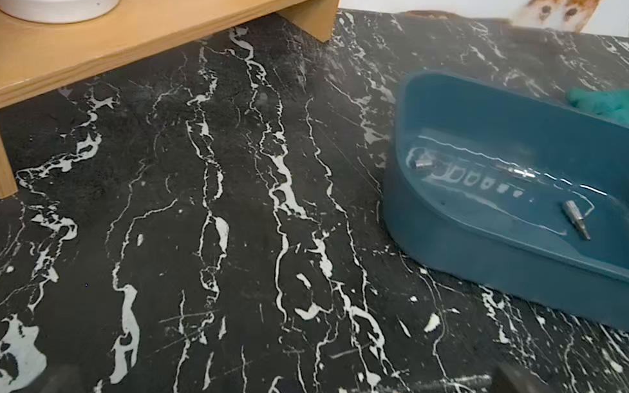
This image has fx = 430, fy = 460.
### Depth-wise, which is further back, the spot at (x=259, y=32) or the spot at (x=384, y=161)?
the spot at (x=259, y=32)

### how about the spot at (x=593, y=90), is it farther than 100 centimeters from the camera
(Y/N)
N

### How much more distant from the viewpoint is the spot at (x=166, y=87) than the spot at (x=226, y=370)? Measure in cm. Round it.
about 14 centimeters

